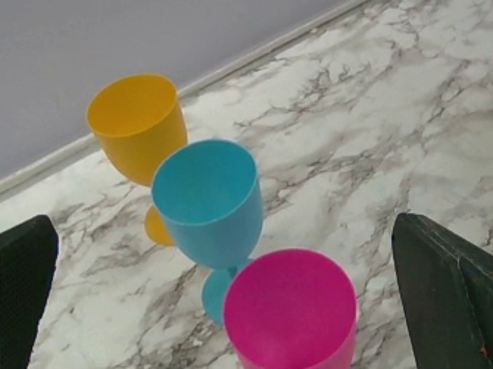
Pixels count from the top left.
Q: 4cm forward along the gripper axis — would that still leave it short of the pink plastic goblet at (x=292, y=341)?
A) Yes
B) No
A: A
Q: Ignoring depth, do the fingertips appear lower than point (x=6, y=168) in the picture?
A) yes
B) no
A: A
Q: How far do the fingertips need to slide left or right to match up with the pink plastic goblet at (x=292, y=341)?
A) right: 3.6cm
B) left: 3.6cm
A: A
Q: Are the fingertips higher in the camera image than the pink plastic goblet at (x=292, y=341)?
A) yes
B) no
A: A
